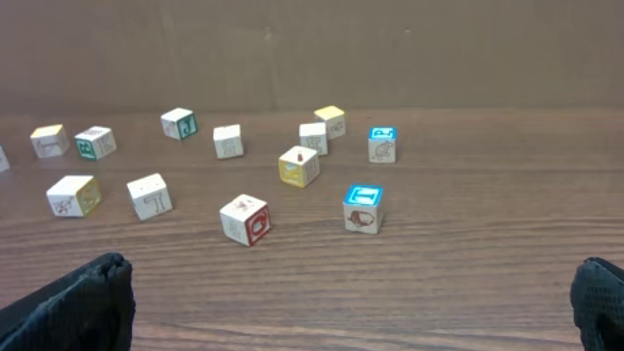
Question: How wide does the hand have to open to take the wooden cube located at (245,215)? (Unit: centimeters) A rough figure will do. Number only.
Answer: 4

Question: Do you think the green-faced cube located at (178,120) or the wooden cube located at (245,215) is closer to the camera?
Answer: wooden cube

